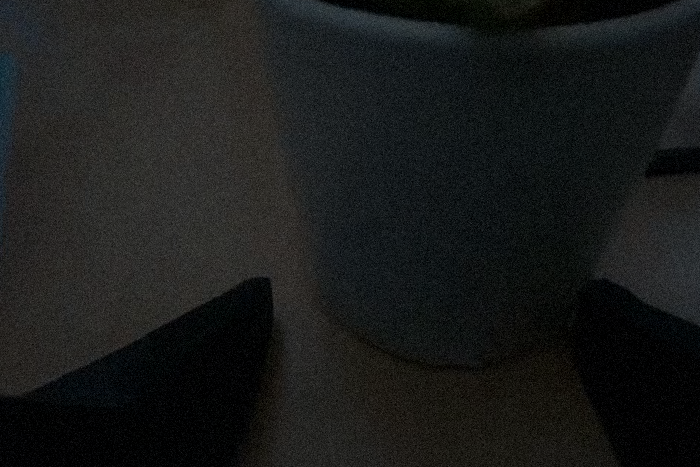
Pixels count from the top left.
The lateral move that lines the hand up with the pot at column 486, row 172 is 5 millimeters to the right.
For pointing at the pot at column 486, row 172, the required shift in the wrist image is up.
